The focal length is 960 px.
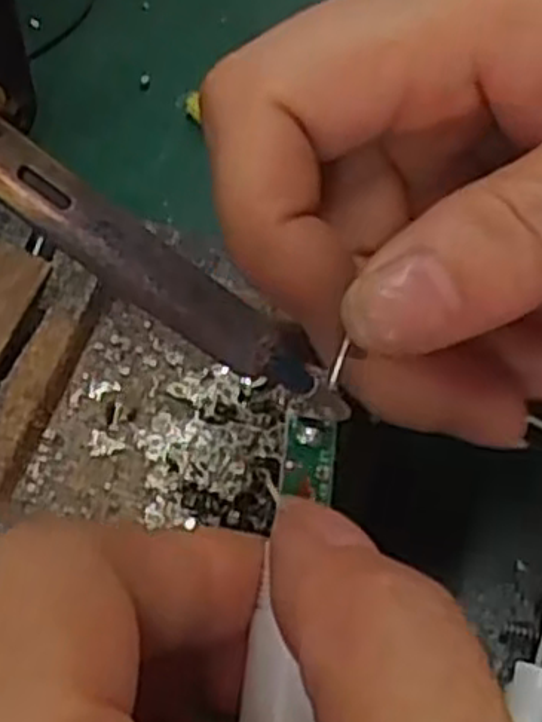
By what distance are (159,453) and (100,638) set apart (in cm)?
10.5

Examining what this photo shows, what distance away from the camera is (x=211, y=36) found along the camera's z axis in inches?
11.33

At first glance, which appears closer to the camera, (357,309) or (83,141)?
(357,309)

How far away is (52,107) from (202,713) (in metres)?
0.181

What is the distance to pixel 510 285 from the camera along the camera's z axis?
0.140 m

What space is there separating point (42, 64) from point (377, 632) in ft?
0.726

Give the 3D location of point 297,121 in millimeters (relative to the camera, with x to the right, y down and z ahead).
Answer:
(4, -35, 140)

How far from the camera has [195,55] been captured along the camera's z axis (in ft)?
0.930

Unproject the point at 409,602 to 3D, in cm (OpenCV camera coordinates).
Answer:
(1.6, 2.8, 11.3)

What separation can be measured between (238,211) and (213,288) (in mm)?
30

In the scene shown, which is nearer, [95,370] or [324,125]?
[324,125]

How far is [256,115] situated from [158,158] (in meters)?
0.129

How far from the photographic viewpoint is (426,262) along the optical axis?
139mm

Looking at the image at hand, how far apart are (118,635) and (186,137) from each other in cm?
18.5

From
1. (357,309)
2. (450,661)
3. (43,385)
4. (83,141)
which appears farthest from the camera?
(83,141)

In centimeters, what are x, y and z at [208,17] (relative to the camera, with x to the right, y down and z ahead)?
(-1.9, -10.7, 29.3)

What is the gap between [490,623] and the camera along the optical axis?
7.97 inches

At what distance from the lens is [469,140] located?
157mm

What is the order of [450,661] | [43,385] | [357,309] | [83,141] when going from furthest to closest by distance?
[83,141], [43,385], [357,309], [450,661]

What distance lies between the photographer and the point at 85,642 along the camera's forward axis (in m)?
0.103

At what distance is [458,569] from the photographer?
0.208 metres

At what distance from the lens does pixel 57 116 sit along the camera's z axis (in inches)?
10.41
